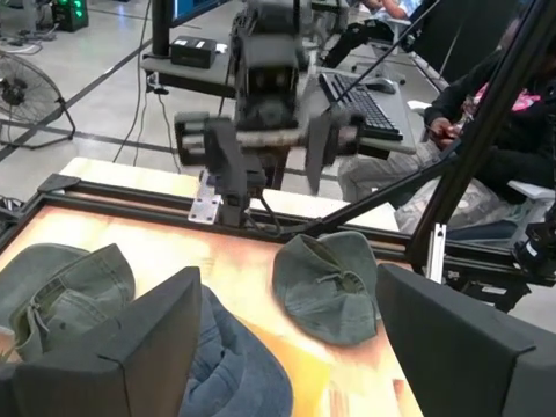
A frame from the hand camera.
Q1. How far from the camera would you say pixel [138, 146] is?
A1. 2.627m

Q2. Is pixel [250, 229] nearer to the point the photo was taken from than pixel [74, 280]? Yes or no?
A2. No

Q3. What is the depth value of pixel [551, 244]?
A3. 0.733m

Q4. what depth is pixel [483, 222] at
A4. 1.462m

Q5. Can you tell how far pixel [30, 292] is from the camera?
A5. 0.524m

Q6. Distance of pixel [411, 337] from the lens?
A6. 0.089m

